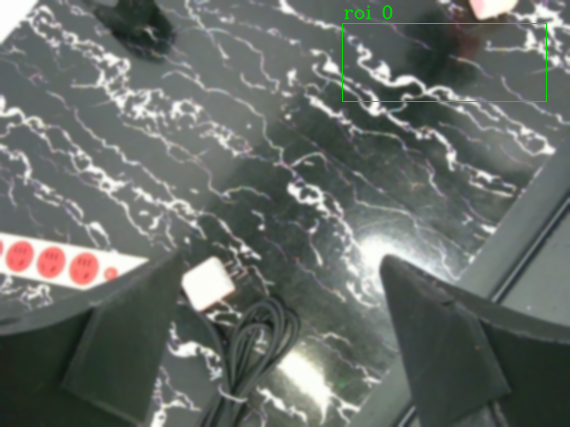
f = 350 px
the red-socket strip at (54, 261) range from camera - 0.396m
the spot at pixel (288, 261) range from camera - 0.381m
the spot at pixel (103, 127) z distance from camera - 0.458m
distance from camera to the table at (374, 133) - 0.393m
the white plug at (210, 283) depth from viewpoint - 0.364m
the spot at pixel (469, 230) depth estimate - 0.355m
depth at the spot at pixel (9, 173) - 0.470m
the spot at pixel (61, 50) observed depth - 0.497m
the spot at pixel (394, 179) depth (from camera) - 0.379m
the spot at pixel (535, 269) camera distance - 0.336m
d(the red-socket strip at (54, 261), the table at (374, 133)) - 0.394m
